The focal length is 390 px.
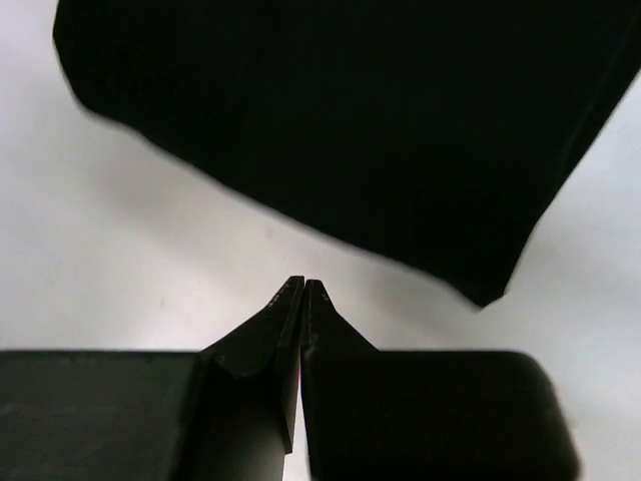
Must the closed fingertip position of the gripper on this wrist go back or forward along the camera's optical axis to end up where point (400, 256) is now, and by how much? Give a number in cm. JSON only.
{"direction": "forward", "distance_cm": 7.5}

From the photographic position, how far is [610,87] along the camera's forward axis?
16.8 cm

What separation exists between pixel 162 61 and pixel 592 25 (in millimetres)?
233

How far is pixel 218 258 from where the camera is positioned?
0.28 meters

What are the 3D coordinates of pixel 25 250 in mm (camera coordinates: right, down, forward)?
(-278, 3, 366)

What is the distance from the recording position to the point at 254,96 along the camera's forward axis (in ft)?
0.76

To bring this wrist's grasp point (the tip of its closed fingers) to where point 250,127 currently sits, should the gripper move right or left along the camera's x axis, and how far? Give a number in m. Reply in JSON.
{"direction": "left", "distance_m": 0.036}

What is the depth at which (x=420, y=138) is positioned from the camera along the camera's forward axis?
0.666 ft

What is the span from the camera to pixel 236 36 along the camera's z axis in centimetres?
22.6

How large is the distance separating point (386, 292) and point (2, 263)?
387 mm

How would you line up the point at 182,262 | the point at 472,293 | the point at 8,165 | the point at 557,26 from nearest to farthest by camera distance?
the point at 557,26, the point at 472,293, the point at 182,262, the point at 8,165

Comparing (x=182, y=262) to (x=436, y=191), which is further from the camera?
(x=182, y=262)

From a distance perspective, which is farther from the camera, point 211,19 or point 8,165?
point 8,165

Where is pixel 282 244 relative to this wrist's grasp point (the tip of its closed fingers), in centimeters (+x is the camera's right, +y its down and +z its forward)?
(-1.8, -1.8, 10.4)

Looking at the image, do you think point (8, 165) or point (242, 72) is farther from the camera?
point (8, 165)

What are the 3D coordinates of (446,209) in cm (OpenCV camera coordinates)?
(6.6, -1.9, 20.8)

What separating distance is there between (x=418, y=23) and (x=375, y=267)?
129mm

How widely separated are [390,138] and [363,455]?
0.645 ft

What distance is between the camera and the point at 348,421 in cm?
3.1

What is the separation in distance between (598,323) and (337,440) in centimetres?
21.7

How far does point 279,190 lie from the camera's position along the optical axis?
9.55 inches

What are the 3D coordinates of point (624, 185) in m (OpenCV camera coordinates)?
(0.138, -0.028, 0.176)

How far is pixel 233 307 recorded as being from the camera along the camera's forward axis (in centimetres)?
28.4

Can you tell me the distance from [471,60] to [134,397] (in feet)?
0.67

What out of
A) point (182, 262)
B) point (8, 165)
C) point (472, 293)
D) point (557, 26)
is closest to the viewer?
point (557, 26)

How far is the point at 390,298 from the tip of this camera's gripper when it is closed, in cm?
9.9

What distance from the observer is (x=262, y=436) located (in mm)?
61
